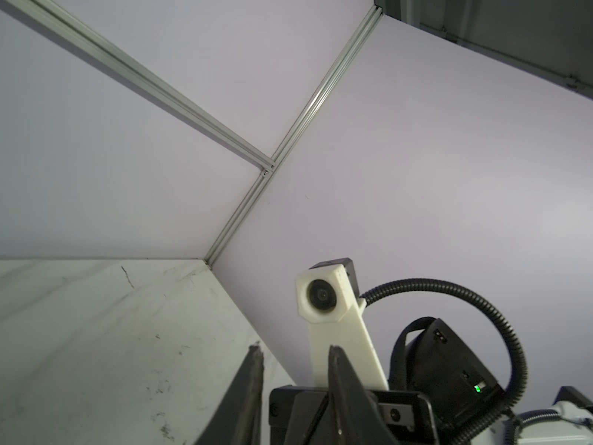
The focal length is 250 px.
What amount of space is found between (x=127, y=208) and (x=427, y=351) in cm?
63.8

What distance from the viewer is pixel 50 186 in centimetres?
45.2

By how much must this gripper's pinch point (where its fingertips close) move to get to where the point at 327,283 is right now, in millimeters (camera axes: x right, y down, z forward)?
(20, -12, 72)

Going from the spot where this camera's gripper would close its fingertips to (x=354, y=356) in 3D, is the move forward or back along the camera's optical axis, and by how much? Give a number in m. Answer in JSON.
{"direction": "forward", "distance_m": 0.067}

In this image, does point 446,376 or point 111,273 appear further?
point 111,273

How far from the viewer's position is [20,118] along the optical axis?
1.231 ft

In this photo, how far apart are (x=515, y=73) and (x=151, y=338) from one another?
1.014m

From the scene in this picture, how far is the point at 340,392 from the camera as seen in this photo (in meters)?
0.075

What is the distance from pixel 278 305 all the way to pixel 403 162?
1.809ft

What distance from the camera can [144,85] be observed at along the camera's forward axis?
435 millimetres

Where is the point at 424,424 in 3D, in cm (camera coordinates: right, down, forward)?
(7.0, 10.3, 13.8)

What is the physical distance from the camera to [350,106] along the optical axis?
77.4 centimetres

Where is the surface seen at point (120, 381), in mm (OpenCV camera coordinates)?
(-287, 242, 415)

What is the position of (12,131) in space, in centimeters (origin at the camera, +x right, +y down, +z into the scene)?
(-42.5, -12.8, 37.6)

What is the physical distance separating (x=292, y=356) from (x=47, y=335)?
57.2cm

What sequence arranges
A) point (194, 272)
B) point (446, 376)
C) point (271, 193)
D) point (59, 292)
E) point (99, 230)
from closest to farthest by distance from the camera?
point (446, 376)
point (59, 292)
point (99, 230)
point (194, 272)
point (271, 193)

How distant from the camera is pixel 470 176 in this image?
2.063ft

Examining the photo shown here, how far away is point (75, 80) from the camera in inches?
15.44

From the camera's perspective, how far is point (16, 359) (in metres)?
0.353

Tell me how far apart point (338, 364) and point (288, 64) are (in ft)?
2.349

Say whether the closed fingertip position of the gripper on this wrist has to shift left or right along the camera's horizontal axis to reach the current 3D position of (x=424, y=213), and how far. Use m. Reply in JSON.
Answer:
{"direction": "right", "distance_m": 0.342}

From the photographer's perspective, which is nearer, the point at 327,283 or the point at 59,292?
the point at 327,283

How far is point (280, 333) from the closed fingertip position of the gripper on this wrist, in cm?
75.2

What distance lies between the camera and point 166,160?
0.580 m

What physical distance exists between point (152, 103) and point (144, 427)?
521mm

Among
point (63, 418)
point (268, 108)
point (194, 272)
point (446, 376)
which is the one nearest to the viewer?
point (446, 376)

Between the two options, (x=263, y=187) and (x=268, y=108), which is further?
(x=263, y=187)
